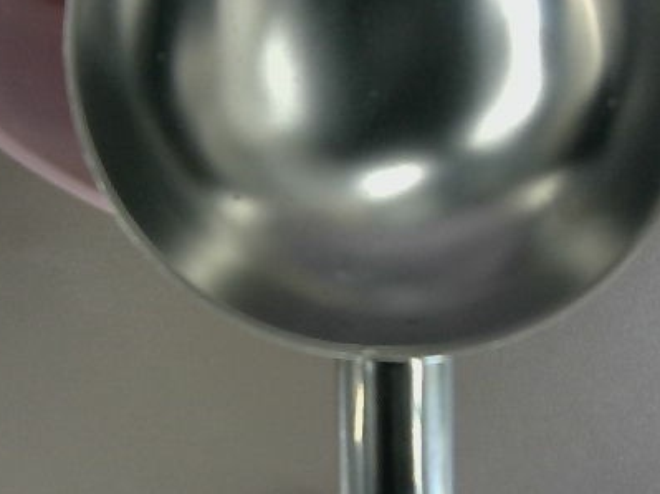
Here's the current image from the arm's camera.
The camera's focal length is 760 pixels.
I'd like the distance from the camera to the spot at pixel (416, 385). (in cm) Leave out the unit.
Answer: 11.1
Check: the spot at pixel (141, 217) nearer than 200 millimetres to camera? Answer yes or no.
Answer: Yes
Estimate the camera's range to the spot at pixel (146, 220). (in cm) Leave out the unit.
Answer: 11.3
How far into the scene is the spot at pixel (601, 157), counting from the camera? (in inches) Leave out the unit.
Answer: 4.5
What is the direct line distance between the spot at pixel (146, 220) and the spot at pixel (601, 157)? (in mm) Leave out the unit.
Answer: 68
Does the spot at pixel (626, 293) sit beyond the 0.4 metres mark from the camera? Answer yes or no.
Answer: No
